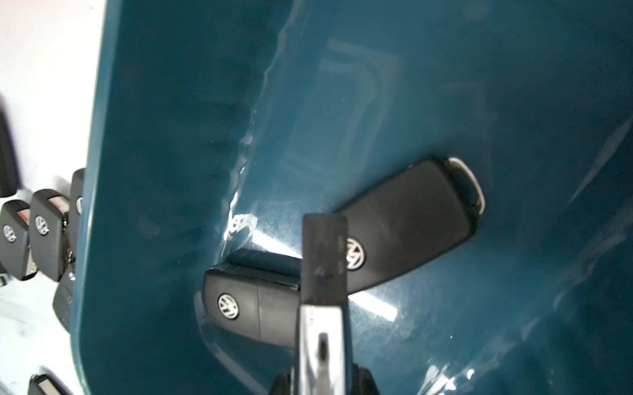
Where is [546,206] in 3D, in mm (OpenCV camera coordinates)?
(81, 3, 108)

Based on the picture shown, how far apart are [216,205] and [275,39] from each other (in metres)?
0.08

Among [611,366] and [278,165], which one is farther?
[278,165]

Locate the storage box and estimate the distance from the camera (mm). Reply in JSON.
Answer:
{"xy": [176, 78], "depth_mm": 106}

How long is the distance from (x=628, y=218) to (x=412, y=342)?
0.09 meters

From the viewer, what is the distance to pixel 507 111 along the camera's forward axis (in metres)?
0.11

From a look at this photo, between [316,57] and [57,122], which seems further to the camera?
[57,122]

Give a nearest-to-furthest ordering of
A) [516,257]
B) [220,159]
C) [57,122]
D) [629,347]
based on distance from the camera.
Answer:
1. [629,347]
2. [516,257]
3. [220,159]
4. [57,122]

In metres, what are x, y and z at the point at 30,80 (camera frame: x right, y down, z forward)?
(-0.188, -0.072, 0.211)

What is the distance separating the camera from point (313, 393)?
0.06 m

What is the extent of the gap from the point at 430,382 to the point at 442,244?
72 millimetres

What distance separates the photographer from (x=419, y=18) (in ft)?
0.37

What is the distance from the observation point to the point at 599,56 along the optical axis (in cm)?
9.5

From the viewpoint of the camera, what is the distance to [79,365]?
13.6 centimetres

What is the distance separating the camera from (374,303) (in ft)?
0.47

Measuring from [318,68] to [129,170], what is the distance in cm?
7.9

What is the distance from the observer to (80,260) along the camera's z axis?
4.49 inches

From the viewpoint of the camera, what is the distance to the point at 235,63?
0.403 ft
